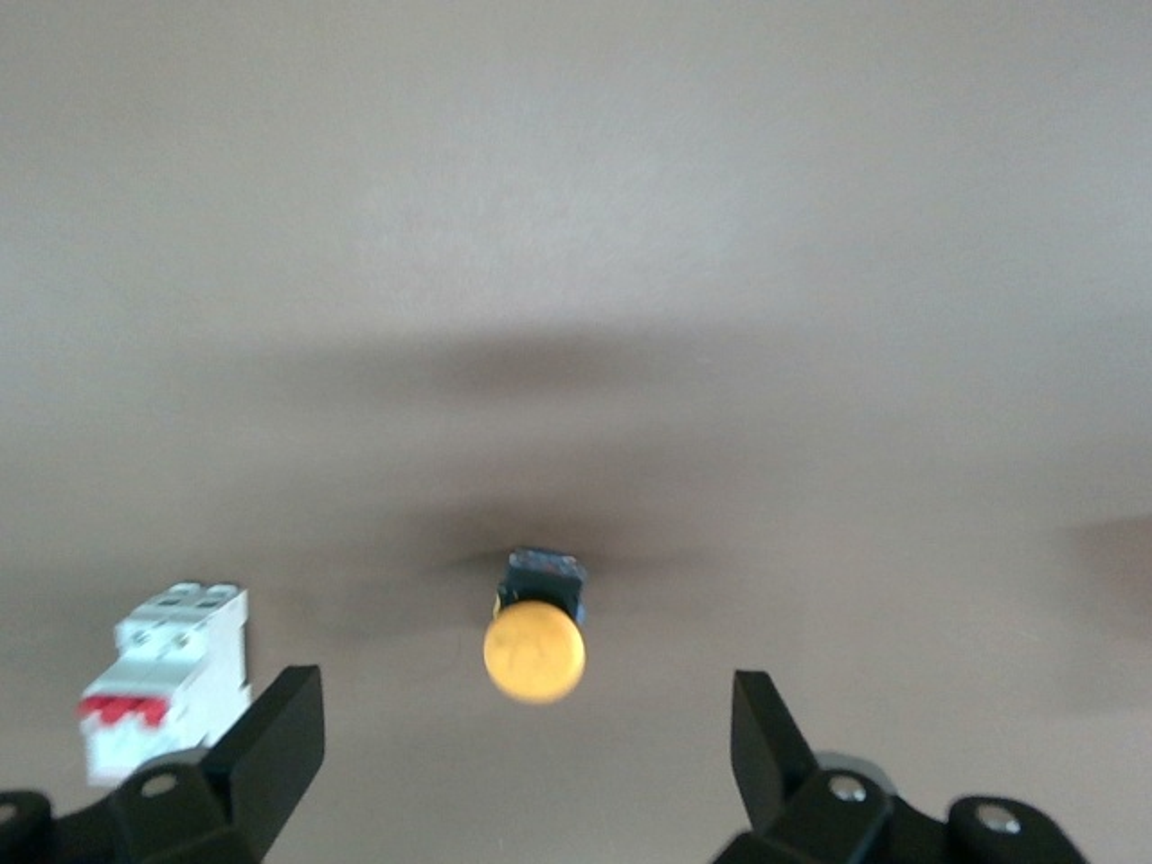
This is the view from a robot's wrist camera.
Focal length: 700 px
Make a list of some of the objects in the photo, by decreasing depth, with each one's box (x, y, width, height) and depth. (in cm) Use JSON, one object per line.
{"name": "white circuit breaker", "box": [79, 583, 171, 204], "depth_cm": 27.5}
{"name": "yellow push button", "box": [484, 601, 101, 103], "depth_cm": 26.6}

